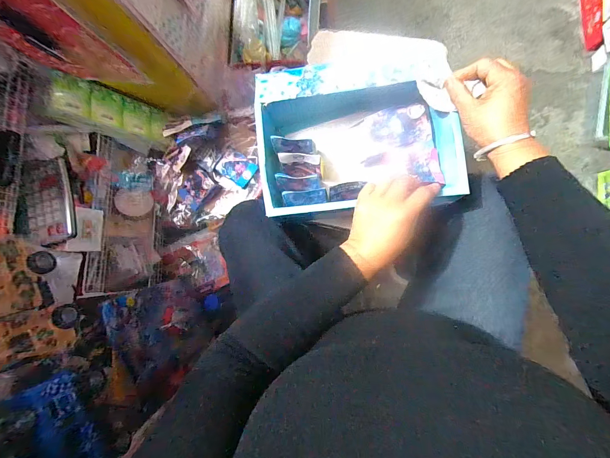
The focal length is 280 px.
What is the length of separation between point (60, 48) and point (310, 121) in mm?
384

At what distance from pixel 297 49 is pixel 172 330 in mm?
674

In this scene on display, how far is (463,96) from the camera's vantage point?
1.121ft

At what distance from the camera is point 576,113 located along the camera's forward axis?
31.23 inches

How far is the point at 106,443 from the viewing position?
33.7cm

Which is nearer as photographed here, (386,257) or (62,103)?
(386,257)

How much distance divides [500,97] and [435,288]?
26.8cm

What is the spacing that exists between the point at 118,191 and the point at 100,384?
39.1 centimetres

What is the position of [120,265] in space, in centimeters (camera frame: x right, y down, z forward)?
(-39.3, 7.7, 59.8)

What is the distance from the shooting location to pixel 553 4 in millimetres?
849

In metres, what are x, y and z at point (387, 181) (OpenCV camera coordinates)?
(0.107, -0.061, 0.362)

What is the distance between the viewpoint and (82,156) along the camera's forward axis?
0.54 m

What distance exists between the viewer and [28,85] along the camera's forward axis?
1.469 ft

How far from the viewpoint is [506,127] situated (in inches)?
12.51

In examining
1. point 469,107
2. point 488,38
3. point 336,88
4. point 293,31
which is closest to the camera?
point 469,107

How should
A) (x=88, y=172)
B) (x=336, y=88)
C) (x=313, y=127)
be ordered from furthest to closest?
(x=88, y=172) → (x=313, y=127) → (x=336, y=88)

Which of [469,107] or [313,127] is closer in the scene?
[469,107]

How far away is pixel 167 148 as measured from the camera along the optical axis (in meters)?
0.61

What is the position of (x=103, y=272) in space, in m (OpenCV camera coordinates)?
(-0.408, 0.087, 0.568)

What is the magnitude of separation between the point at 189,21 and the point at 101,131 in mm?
273

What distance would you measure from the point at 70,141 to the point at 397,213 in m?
0.60

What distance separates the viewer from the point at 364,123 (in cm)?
43.8
